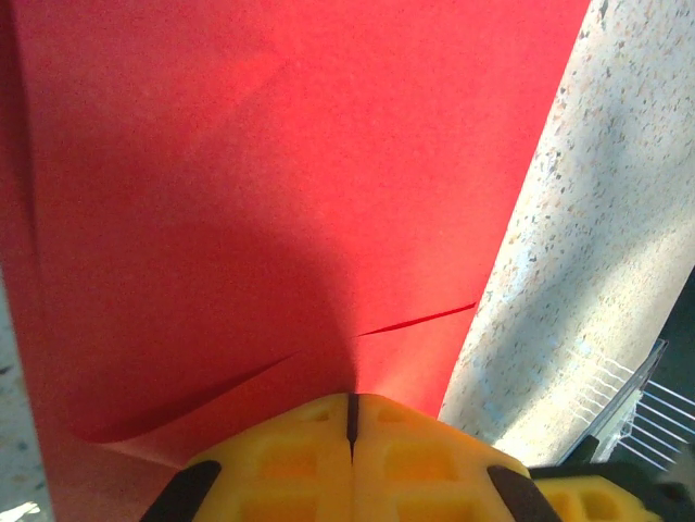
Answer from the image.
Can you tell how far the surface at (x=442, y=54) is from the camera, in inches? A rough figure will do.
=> The camera sees the surface at (x=442, y=54) at a depth of 3in.
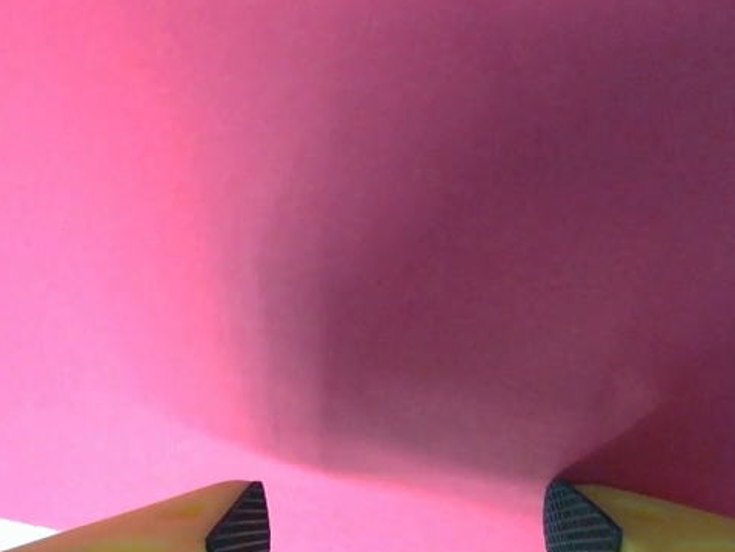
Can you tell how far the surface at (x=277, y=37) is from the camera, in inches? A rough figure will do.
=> The camera sees the surface at (x=277, y=37) at a depth of 3in.
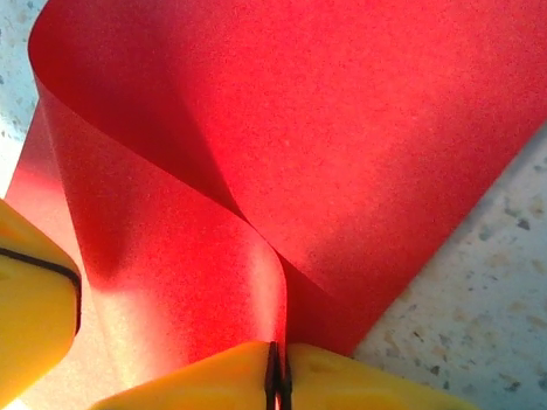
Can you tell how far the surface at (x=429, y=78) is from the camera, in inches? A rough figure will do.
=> The camera sees the surface at (x=429, y=78) at a depth of 3in.
